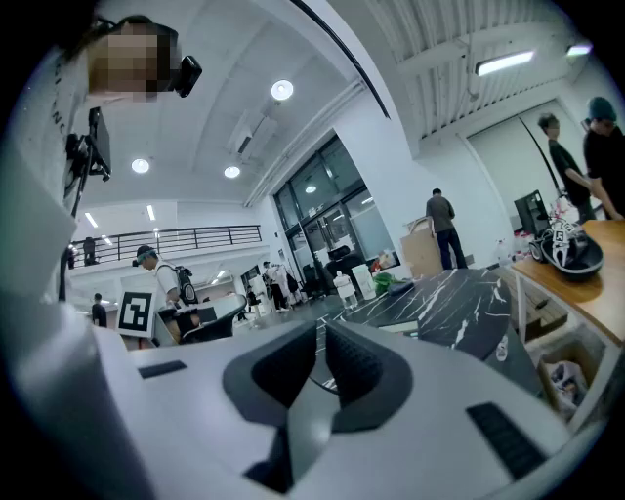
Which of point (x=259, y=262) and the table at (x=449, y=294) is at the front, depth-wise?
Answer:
table at (x=449, y=294)
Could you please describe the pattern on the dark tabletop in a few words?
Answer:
White marble-like veins on black
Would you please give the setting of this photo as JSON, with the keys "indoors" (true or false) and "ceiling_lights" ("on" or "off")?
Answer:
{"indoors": true, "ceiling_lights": "on"}
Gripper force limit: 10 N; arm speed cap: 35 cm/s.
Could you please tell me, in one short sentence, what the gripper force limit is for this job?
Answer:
The gripper force limit is 10 N.
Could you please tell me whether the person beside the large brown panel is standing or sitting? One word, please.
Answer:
Standing
